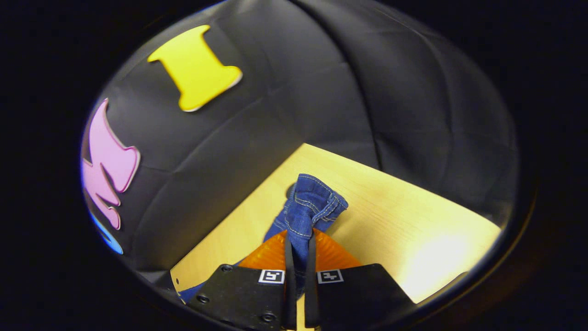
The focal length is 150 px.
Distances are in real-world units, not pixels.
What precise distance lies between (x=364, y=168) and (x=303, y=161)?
0.589ft

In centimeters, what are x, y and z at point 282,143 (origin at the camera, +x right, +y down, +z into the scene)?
(-4.0, -9.1, 45.0)

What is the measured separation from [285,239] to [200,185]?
1.189ft

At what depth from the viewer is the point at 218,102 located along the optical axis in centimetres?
29.8

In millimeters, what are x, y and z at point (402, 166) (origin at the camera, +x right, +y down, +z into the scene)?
(350, -11, 389)

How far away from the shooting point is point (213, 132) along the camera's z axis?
32.6cm

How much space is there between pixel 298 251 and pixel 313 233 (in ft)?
0.089

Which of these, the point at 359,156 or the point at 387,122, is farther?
the point at 359,156

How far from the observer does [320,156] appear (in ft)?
1.287

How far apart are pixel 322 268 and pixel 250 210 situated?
34.6 centimetres

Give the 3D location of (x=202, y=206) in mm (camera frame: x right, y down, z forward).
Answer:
(-292, 134, 385)

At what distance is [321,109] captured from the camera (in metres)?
0.423

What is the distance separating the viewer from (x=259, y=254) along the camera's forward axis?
0.085 m

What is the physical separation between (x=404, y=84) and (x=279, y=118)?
0.375 m

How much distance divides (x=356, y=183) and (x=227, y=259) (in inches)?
14.33

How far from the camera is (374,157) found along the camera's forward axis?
1.601ft

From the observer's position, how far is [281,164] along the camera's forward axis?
18.81 inches

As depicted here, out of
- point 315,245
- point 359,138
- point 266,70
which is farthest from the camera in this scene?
point 359,138

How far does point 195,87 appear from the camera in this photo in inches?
9.54

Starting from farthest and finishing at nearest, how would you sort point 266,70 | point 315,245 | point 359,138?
point 359,138, point 266,70, point 315,245

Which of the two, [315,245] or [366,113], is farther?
[366,113]

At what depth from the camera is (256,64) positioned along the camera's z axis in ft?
0.939
